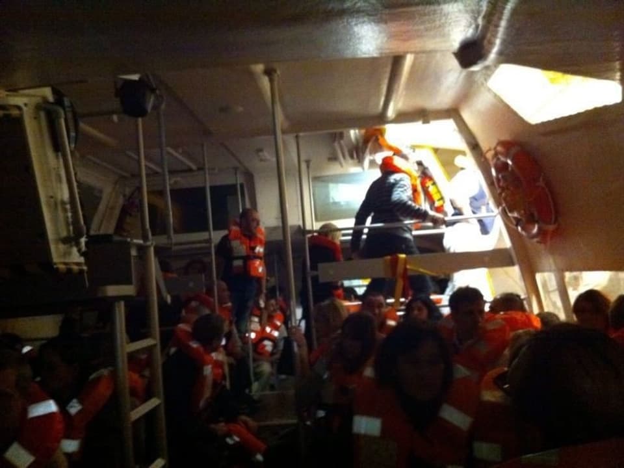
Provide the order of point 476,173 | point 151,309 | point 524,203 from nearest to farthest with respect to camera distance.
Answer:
point 151,309
point 524,203
point 476,173

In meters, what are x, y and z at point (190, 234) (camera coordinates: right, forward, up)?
(-1.23, 6.19, 0.00)

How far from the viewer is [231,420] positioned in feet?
12.1

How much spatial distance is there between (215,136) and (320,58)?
2.34 meters

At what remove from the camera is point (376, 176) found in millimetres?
6184

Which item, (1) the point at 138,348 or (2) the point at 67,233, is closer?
(2) the point at 67,233

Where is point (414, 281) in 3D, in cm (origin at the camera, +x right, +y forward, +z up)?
(75, 448, -35)

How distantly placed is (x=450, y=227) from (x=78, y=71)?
3807mm

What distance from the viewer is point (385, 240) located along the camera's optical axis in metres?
4.48

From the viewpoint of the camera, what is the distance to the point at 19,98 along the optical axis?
6.97 ft

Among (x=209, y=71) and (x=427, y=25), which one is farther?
(x=209, y=71)

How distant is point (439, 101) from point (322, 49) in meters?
2.30

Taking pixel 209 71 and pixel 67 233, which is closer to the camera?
pixel 67 233

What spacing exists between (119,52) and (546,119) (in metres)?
2.53

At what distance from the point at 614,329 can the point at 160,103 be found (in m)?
2.53

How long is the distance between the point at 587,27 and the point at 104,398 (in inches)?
89.9

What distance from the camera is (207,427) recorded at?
327 cm

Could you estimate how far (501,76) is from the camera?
389cm

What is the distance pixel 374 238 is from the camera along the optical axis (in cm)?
455

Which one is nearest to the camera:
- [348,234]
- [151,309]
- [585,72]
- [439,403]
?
[439,403]

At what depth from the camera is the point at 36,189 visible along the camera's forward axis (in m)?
2.14

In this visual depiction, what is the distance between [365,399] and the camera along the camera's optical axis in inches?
86.5

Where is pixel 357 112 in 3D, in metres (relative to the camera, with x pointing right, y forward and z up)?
(0.33, 4.40, 0.88)
